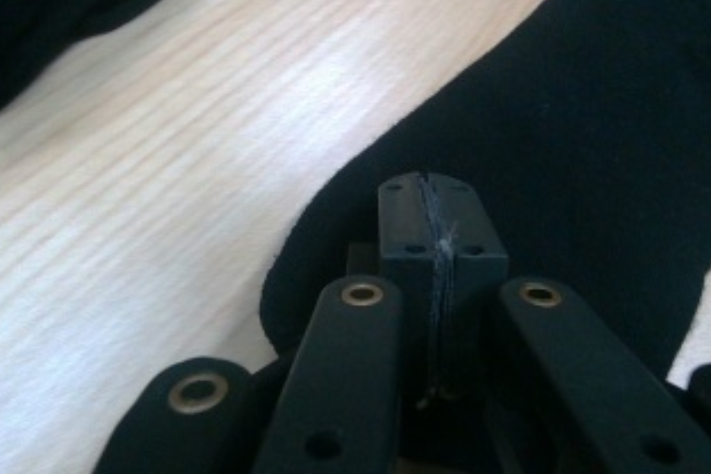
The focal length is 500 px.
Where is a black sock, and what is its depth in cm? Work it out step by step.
Position in the image: (618, 126)
Opposite edges: (469, 66), (695, 307)
Span in the image = sqrt((695 - 469)**2 + (307 - 66)**2) = 330 px
Real span ~ 8.3 cm
Depth = focal length * real span / span in the image = 500 * 8.3 / 330 = 12.6 cm
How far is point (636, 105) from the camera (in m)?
0.131
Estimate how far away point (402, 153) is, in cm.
11.0
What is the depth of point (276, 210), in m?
0.115
